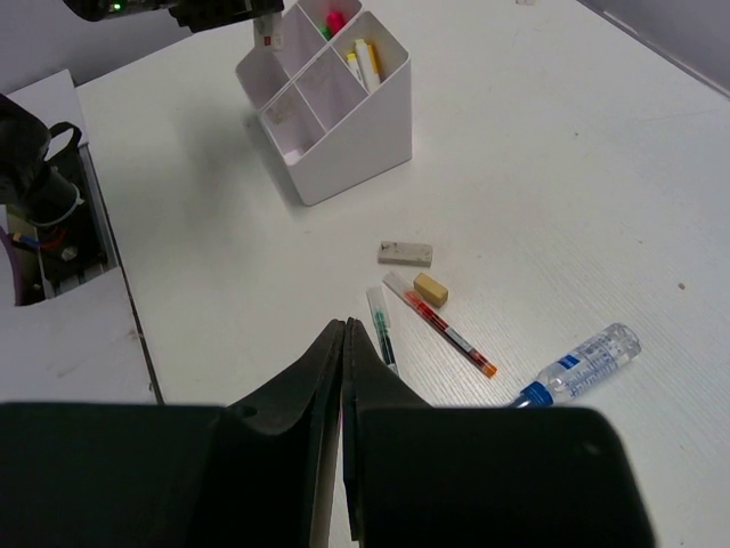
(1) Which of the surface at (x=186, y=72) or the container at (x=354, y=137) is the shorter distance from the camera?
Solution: container at (x=354, y=137)
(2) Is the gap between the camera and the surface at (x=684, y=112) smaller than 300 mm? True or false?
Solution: false
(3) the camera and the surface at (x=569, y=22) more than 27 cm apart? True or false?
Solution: true
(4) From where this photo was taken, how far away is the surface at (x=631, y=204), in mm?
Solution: 462
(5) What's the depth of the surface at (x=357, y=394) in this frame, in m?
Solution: 0.085
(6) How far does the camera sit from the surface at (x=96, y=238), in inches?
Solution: 20.8
